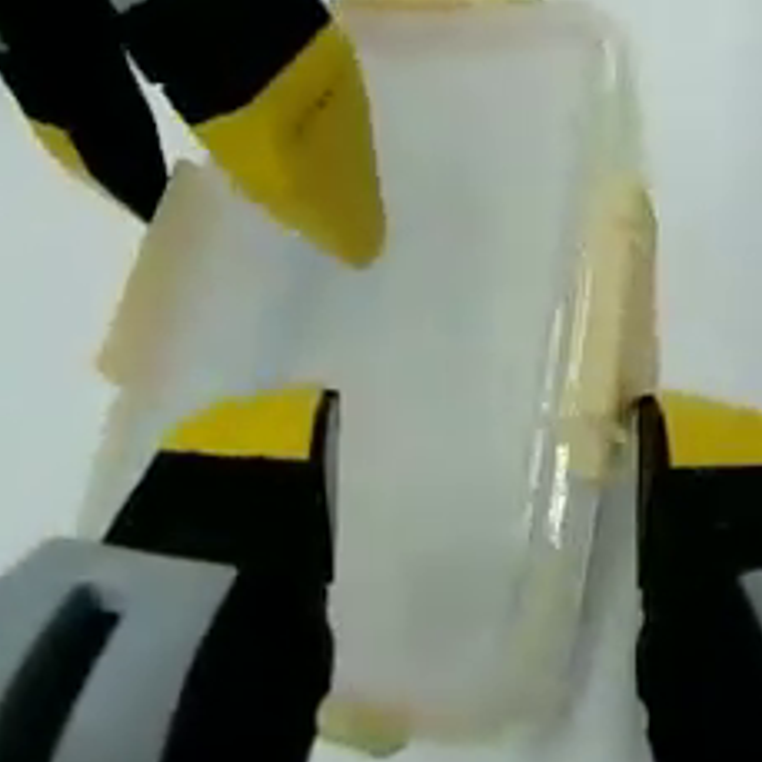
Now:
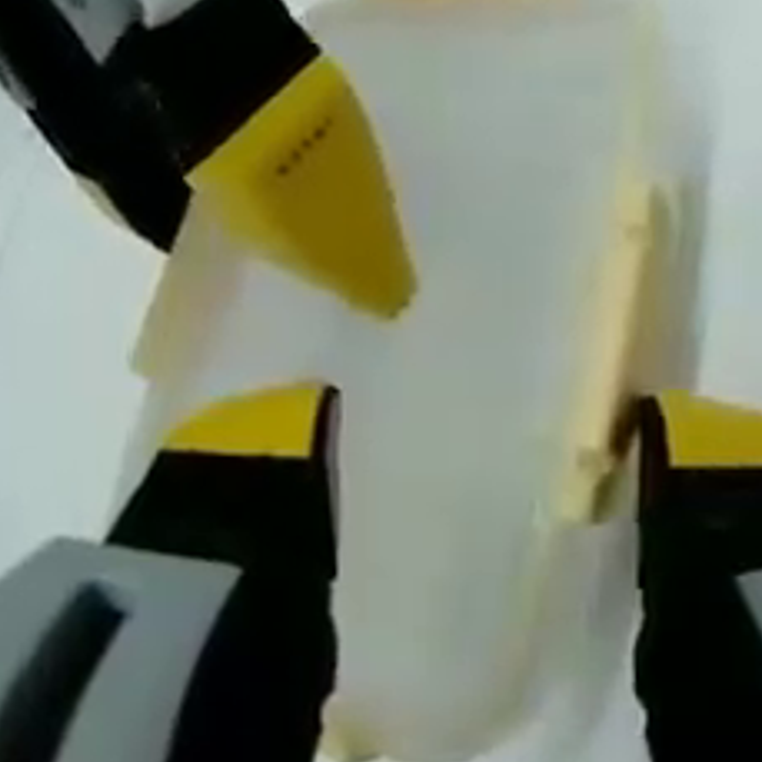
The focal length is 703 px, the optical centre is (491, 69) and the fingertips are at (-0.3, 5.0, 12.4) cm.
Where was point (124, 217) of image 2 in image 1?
[108, 191]
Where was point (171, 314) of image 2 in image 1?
[143, 311]
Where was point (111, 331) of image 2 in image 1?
[48, 340]
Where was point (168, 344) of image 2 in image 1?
[139, 345]
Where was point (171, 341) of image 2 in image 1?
[143, 341]
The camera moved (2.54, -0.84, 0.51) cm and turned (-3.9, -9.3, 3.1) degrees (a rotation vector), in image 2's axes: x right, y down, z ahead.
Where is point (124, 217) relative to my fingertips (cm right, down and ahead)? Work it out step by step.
Same point in image 1: (108, 191)
Lens distortion: significant, but it mostly cancels in the depth
With the camera's turn undone = (108, 191) rotated by (3.9, 9.3, -3.1) degrees = (253, 151)
Disparity in x = 253 - 124 = 129 px
Pixels from centre = 253 - 491 = -238 px
Depth = (focal length * move right - pixels from centre * move ahead) / disparity = (703 * 2.54 - (-238) * 0.51) / 129 = (1785.62 - (-121.38)) / 129 = 1907 / 129 = 14.8 cm
Right of the camera ≈ -8.7 cm
Down from the camera ≈ 3.5 cm
From the fingertips = (right, down, depth) - fingertips = (-8.7, 3.5, 14.8) - (-0.3, 5.0, 12.4) = (-8.4, -1.5, 2.4) cm
If I closed now, would that point be between the fingertips? no
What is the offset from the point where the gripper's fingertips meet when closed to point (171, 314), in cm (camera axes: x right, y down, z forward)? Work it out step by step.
Same point in image 1: (143, 311)
Lens distortion: significant, but it mostly cancels in the depth
With the camera's turn undone = (143, 311) rotated by (3.9, 9.3, -3.1) degrees = (292, 260)
Disparity in x = 292 - 171 = 121 px
Pixels from centre = 292 - 491 = -199 px
Depth = (focal length * move right - pixels from centre * move ahead) / disparity = (703 * 2.54 - (-199) * 0.51) / 121 = (1785.62 - (-101.49)) / 121 = 1887.11 / 121 = 15.6 cm
Right of the camera ≈ -8.1 cm
Down from the camera ≈ 6.2 cm
From the fingertips = (right, down, depth) - fingertips = (-8.1, 6.2, 15.6) - (-0.3, 5.0, 12.4) = (-7.8, 1.2, 3.2) cm
If I closed now, would that point be between the fingertips? no
